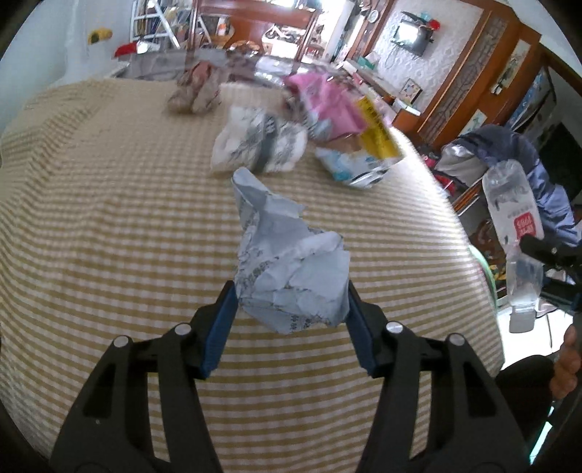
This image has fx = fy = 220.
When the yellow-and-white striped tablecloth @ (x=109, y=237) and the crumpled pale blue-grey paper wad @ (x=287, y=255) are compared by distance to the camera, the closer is the crumpled pale blue-grey paper wad.
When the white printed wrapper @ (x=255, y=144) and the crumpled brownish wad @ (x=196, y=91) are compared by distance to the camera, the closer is the white printed wrapper.
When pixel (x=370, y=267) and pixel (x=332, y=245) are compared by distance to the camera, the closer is pixel (x=332, y=245).
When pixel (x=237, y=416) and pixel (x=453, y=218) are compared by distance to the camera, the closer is pixel (x=237, y=416).
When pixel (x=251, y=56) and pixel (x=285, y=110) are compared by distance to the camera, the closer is pixel (x=285, y=110).
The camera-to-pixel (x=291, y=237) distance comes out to 4.2 inches.
